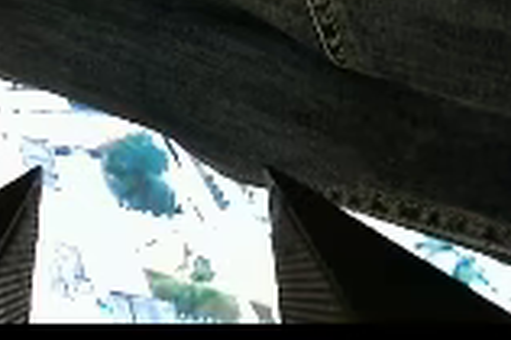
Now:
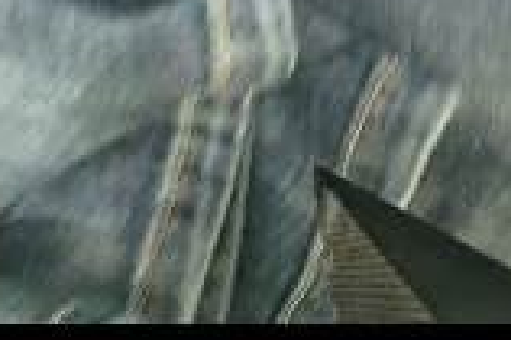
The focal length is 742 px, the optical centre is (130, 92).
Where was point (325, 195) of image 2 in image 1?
on the gripper
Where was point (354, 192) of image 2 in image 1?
on the gripper
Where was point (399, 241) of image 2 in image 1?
on the gripper
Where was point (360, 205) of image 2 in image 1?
on the gripper
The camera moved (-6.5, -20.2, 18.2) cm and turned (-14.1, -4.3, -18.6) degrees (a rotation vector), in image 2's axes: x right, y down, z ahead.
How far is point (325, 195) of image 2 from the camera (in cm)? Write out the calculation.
Match in image 1: it moves with the camera, so can't triangulate
Depth ≈ 15.7 cm
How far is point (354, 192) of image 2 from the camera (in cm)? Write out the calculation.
Match in image 1: it moves with the camera, so can't triangulate
Depth ≈ 14.9 cm
